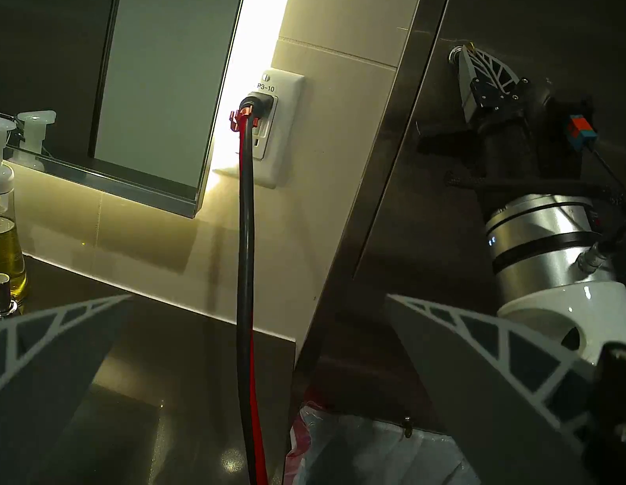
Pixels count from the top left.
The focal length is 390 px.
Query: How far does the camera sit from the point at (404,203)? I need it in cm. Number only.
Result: 41.5
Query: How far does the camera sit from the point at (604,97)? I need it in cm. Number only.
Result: 36.8
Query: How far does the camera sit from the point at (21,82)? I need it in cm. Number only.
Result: 31.5
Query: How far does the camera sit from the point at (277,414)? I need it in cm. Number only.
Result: 38.4
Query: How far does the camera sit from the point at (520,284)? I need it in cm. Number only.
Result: 24.6
